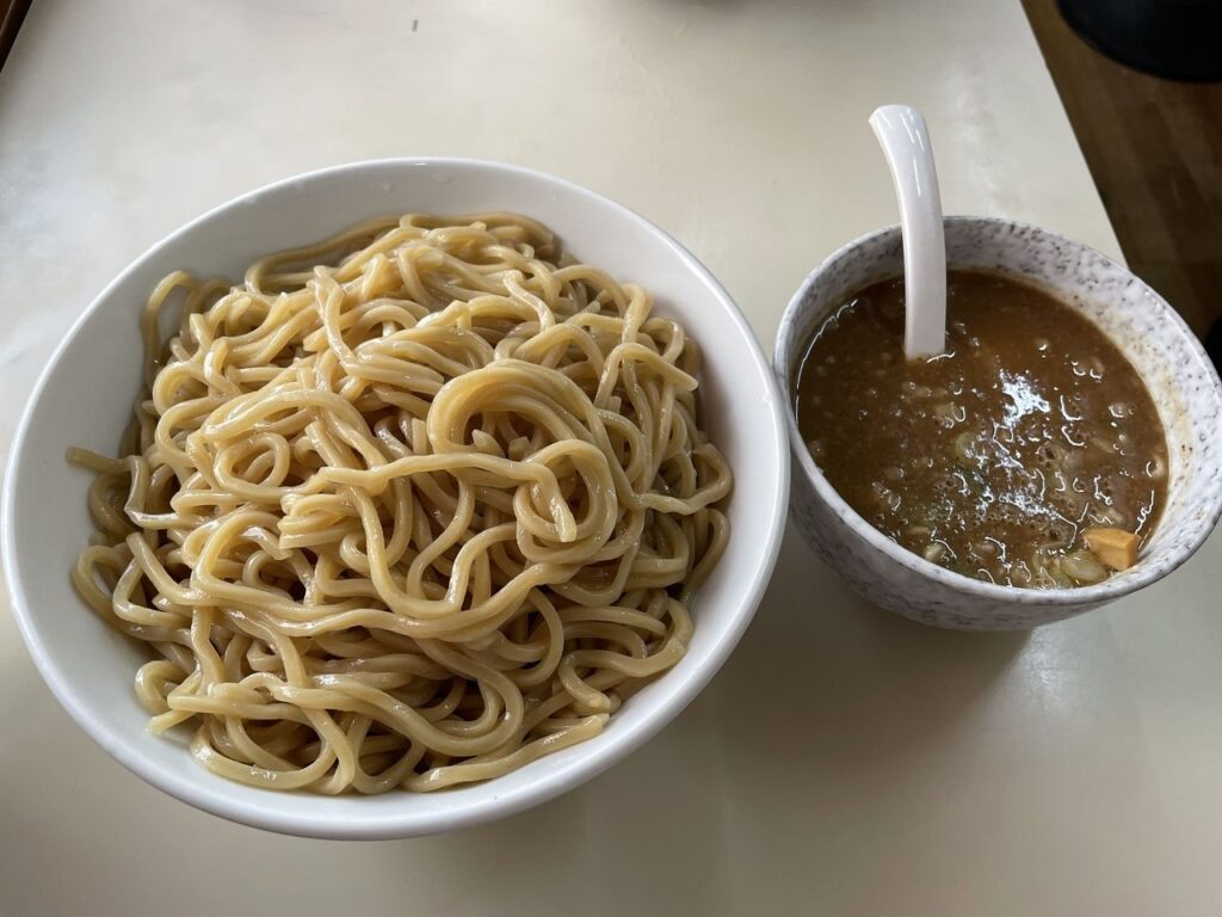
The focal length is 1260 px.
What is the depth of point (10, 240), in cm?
50.1
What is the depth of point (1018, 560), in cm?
37.0
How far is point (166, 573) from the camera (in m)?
0.375
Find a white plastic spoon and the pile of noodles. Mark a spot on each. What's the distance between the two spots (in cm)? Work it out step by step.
White plastic spoon: pixel (917, 225), depth ≈ 39.7 cm
Pile of noodles: pixel (403, 508), depth ≈ 36.7 cm
Difference in the image plane ≈ 18.0 cm
Depth difference = 39.7 - 36.7 = 3.0 cm
Distance = sqrt(difference in the image plane^2 + depth difference^2) = sqrt(18.0^2 + 3.0^2) = 18.2 cm
